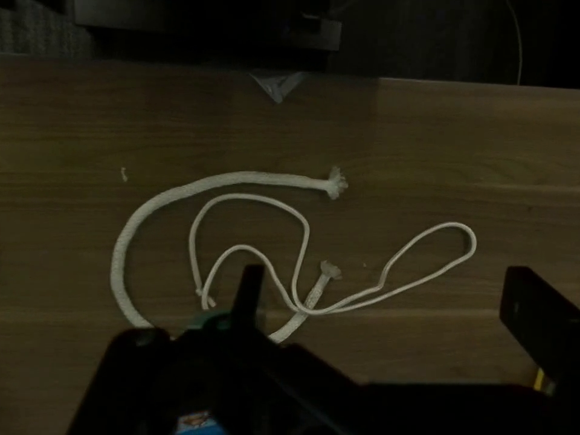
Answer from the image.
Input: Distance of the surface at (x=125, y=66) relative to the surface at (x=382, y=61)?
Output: 1.030 m.
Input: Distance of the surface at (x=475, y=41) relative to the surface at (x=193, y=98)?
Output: 1.183 m.
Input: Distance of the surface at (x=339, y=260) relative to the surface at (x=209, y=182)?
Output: 0.183 m.
